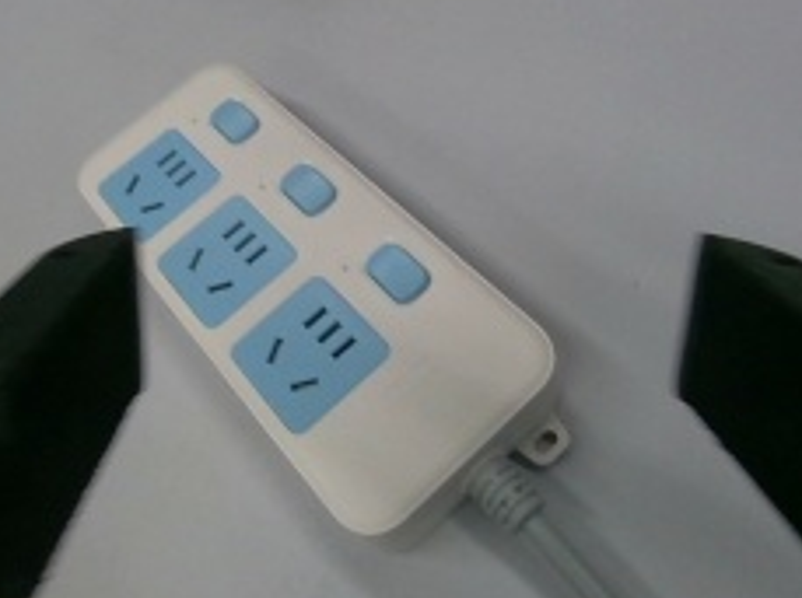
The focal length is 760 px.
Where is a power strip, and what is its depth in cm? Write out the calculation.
Position in the image: (383, 365)
Opposite edges: (230, 381), (421, 228)
Apparent size = √((421 − 230)² + (381 − 228)²) = 245 px
Real size ≈ 6.9 cm
Distance from the camera = focal length × real size ÷ apparent size = 760 × 6.9 ÷ 245 = 21.4 cm
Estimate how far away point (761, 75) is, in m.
0.25
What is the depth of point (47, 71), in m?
0.35
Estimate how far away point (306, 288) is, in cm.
21.7
